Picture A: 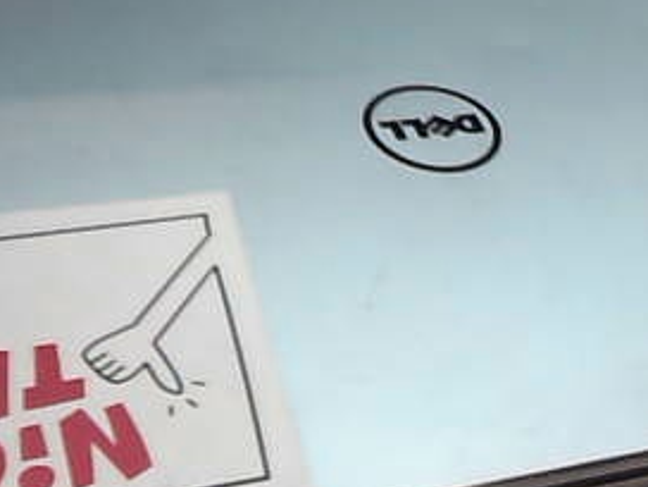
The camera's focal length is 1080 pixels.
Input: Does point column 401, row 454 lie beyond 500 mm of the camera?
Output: No
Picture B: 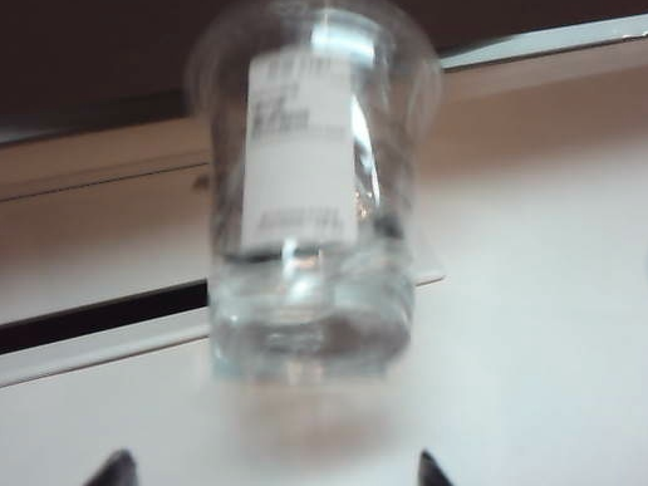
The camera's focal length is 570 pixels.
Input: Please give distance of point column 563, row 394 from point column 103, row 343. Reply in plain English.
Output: As the crow flies, point column 563, row 394 to point column 103, row 343 is 164 mm.
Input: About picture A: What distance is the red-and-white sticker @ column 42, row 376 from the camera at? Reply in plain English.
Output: The distance from the camera to the red-and-white sticker @ column 42, row 376 is 235 mm.
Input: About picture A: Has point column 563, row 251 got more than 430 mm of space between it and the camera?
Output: No
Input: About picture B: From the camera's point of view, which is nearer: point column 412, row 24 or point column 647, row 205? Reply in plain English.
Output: Of the two, point column 412, row 24 and point column 647, row 205, the one nearest the camera is point column 647, row 205.
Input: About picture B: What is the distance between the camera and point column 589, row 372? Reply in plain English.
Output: Along the camera's viewing axis, point column 589, row 372 is 197 mm out.
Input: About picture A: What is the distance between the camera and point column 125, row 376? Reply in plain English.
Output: The distance from the camera to point column 125, row 376 is 237 mm.
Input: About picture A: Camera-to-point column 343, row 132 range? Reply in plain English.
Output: Along the camera's viewing axis, point column 343, row 132 is 304 mm out.
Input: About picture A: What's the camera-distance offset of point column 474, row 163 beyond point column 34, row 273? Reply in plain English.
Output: The camera's distance to point column 474, row 163 is greater than its distance to point column 34, row 273 by 44 mm.
